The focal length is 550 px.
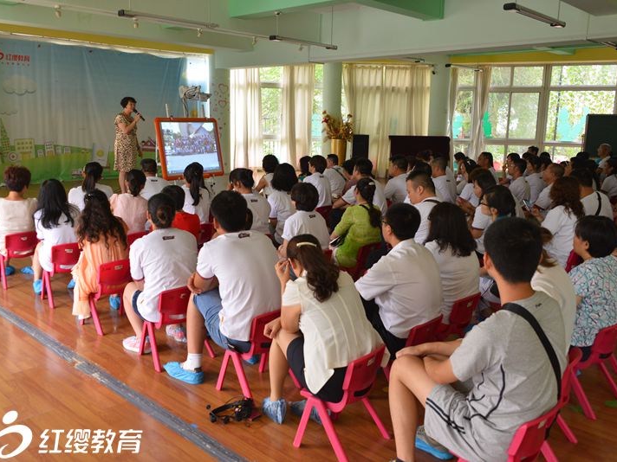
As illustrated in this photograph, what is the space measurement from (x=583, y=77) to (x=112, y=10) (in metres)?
11.0

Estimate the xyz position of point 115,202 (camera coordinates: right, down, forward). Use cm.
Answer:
(-166, -25, 478)

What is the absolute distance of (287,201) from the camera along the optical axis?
530 centimetres

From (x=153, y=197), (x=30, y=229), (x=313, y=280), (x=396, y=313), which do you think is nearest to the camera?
(x=313, y=280)

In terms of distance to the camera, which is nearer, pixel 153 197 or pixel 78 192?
pixel 153 197

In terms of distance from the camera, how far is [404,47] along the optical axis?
329 inches

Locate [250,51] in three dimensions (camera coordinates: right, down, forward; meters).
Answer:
(-1.13, -3.53, 10.87)

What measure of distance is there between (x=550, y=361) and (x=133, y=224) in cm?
382

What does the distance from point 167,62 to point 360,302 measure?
11.4 meters

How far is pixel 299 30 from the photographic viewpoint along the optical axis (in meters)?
9.60

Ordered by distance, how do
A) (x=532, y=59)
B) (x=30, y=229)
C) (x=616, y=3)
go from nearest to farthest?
(x=30, y=229) → (x=616, y=3) → (x=532, y=59)

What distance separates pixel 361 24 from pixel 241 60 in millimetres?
3100

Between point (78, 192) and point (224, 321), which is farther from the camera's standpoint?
point (78, 192)

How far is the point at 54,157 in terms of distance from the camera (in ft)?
36.5

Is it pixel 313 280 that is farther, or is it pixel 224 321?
pixel 224 321

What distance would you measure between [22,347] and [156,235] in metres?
1.28

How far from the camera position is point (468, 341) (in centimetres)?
184

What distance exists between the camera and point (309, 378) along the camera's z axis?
7.94 feet

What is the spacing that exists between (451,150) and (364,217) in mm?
10367

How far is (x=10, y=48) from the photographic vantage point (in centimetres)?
1018

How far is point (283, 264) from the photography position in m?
2.72

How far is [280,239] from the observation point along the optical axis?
5.28m

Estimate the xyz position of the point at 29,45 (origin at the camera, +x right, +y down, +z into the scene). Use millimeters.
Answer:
(-5235, -3483, 10418)
